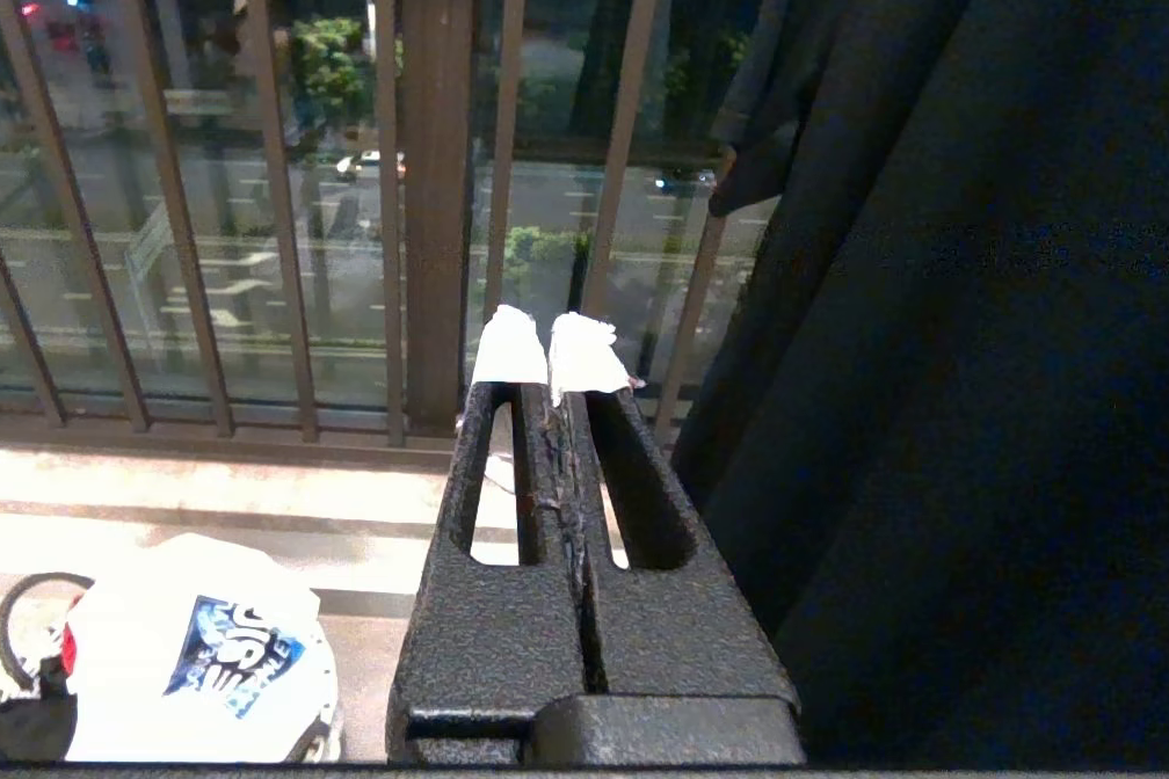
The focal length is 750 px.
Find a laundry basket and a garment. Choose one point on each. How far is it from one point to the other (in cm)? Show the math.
Laundry basket: at (145, 656), depth: about 79.2 cm
Garment: at (198, 640), depth: about 81.2 cm
Difference in the image plane: about 5.1 cm
Depth difference = 81.2 - 79.2 = 2.0 cm
Straight-line distance = sqrt(difference in the image plane^2 + depth difference^2) = sqrt(5.1^2 + 2.0^2) = 5.5 cm
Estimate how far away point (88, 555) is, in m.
1.21
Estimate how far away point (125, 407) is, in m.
1.15
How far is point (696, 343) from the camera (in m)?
1.02
